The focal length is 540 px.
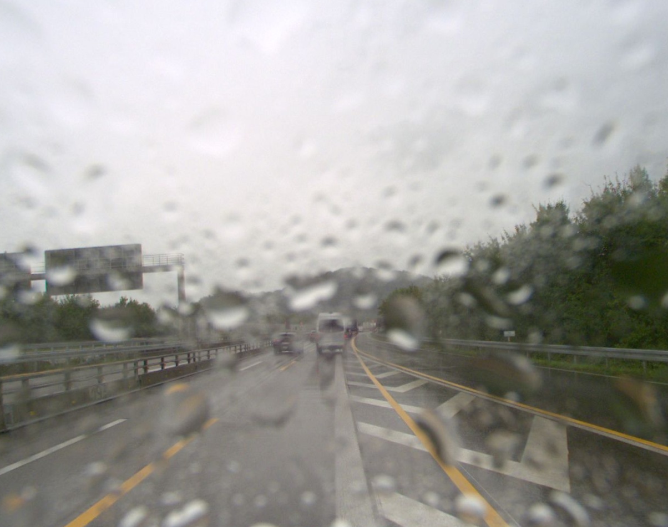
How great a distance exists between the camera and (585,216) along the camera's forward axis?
2395 centimetres

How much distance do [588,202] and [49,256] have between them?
4604cm

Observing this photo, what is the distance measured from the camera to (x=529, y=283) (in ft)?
107

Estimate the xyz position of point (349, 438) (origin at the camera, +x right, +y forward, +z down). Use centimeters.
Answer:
(21, 726, 241)

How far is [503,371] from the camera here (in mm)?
25972

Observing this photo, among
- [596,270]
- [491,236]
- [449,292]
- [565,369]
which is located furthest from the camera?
[449,292]

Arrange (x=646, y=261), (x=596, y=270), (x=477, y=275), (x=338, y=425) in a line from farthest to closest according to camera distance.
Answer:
(x=477, y=275), (x=596, y=270), (x=646, y=261), (x=338, y=425)

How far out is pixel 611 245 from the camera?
79.5 ft

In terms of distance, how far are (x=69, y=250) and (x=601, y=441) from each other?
51.5 metres

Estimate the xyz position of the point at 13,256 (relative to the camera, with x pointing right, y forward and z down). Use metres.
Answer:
(-30.20, 50.37, -0.52)

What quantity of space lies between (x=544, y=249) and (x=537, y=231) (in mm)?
1280

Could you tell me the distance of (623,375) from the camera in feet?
54.3

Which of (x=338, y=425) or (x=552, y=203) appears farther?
(x=552, y=203)

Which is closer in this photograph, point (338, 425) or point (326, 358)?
point (338, 425)

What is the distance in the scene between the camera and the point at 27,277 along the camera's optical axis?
48599 millimetres

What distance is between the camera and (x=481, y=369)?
26181 millimetres

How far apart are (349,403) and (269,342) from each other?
3152cm

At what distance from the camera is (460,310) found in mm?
44693

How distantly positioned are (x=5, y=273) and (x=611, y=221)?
50806 millimetres

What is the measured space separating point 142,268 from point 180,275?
3456 mm

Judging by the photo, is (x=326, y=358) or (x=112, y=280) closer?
(x=326, y=358)

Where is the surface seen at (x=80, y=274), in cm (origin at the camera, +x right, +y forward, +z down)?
(-2321, 4889, 109)

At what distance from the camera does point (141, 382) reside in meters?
14.5
